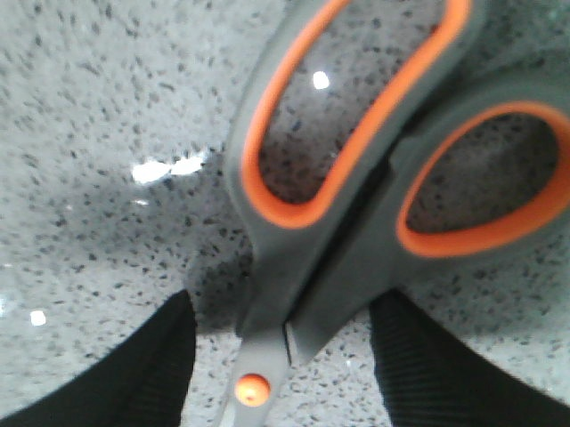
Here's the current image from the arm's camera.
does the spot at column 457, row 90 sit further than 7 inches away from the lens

Nope.

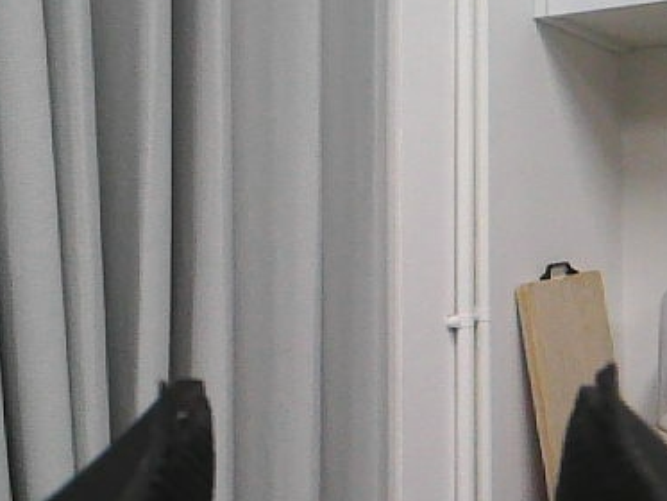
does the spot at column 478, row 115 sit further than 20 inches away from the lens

Yep.

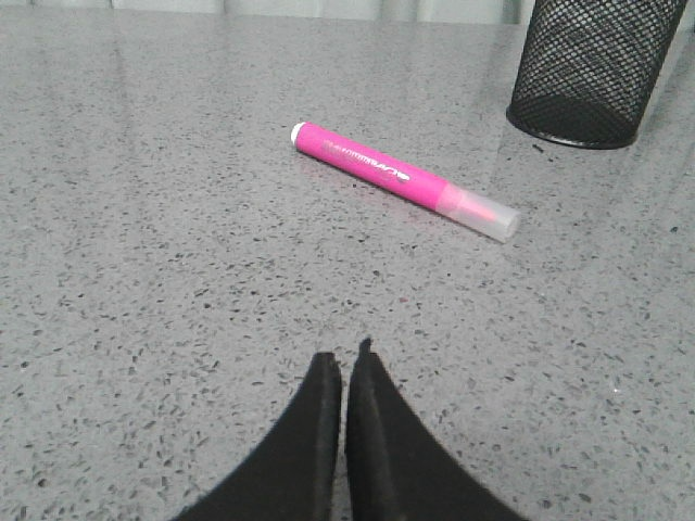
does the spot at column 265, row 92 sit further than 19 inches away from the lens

Nope.

